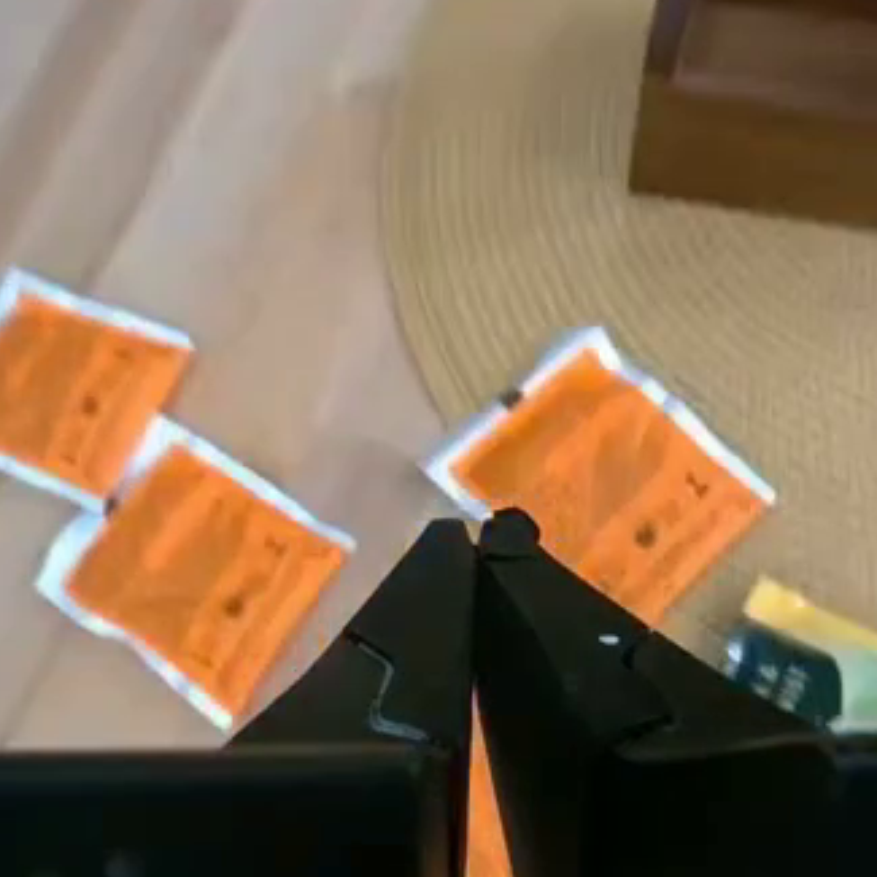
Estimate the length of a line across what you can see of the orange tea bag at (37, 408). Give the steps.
True size ≈ 6.3 cm
Endpoints: (9, 473), (84, 300)
Size in the image = √((84 − 9)² + (473 − 300)²) = 189 px
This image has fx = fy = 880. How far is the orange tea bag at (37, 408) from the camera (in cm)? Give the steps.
Depth = focal length × true size / size in the image = 880 × 6.3 / 189 = 29.3 cm
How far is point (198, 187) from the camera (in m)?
0.313
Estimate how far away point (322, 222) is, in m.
0.299
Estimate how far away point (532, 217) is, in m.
0.286
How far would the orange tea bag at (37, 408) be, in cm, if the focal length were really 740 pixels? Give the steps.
Depth = focal length × true size / size in the image = 740 × 6.3 / 189 = 24.7 cm
